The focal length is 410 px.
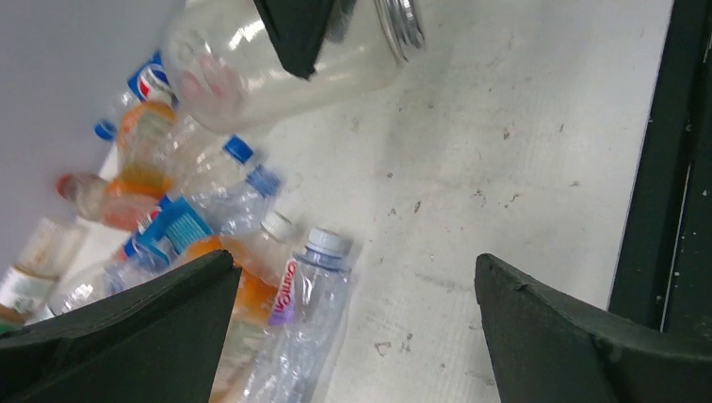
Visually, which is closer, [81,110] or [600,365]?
[600,365]

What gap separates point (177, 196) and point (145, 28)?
393 millimetres

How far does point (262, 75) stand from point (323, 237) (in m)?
0.161

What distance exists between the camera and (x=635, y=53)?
31.5 centimetres

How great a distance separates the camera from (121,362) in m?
0.081

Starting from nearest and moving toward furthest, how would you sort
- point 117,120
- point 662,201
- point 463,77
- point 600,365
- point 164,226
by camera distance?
point 600,365 < point 662,201 < point 463,77 < point 164,226 < point 117,120

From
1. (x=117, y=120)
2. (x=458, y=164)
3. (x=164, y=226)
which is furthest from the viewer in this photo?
(x=117, y=120)

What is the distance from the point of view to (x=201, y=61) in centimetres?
21.7

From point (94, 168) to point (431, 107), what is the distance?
0.551 meters

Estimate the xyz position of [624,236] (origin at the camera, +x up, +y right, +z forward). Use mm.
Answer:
(-24, 185, 272)

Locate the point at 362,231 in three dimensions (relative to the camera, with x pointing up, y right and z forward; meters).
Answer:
(-0.027, 0.006, 0.376)

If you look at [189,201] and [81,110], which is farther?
[81,110]

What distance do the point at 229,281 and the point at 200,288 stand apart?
0.078ft

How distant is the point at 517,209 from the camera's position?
1.031ft

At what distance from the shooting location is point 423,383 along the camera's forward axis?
11.79 inches

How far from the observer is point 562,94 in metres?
0.330

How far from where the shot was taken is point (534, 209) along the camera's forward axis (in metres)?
0.308

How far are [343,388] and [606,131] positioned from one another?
0.289 m

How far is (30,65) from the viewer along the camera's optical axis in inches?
22.40

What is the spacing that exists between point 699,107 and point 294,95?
28.1cm

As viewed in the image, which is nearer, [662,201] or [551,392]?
[551,392]

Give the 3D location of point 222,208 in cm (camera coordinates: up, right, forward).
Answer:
(-0.8, -14.0, 43.2)

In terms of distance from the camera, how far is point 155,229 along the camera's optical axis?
41.1cm
